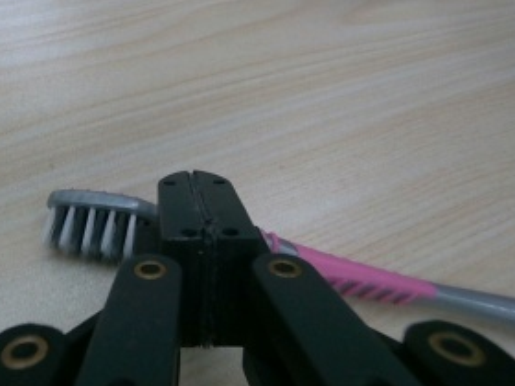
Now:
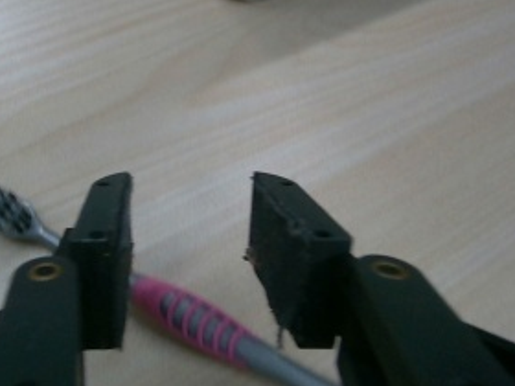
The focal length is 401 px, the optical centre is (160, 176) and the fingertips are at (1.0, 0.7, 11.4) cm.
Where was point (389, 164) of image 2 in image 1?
out of view
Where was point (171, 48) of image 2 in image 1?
out of view
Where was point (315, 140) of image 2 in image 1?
[464, 59]
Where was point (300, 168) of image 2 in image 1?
[451, 79]
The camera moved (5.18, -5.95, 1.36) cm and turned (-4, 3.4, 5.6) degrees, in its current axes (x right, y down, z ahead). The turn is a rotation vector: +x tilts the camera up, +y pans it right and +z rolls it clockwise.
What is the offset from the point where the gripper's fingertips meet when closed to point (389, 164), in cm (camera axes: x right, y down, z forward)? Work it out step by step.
Same point in image 1: out of view, so can't triangulate
Depth by eye: about 15.7 cm
Right of the camera = (x - centre x) * depth / focal length = (389 - 160) * 15.7 / 401 = 9.0 cm
Down from the camera = (y - centre y) * depth / focal length = (164 - 176) * 15.7 / 401 = -0.5 cm
Offset = (right, down, depth) - fingertips = (9.0, -0.5, 15.7) - (1.0, 0.7, 11.4) = (8.0, -1.2, 4.3) cm
Between the fingers? no
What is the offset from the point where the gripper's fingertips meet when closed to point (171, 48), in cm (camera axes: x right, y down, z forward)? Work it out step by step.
Same point in image 1: out of view, so can't triangulate
Depth by eye: about 17.7 cm
Right of the camera = (x - centre x) * depth / focal length = (171 - 160) * 17.7 / 401 = 0.5 cm
Down from the camera = (y - centre y) * depth / focal length = (48 - 176) * 17.7 / 401 = -5.6 cm
Offset = (right, down, depth) - fingertips = (0.5, -5.6, 17.7) - (1.0, 0.7, 11.4) = (-0.5, -6.3, 6.3) cm
Between the fingers? no
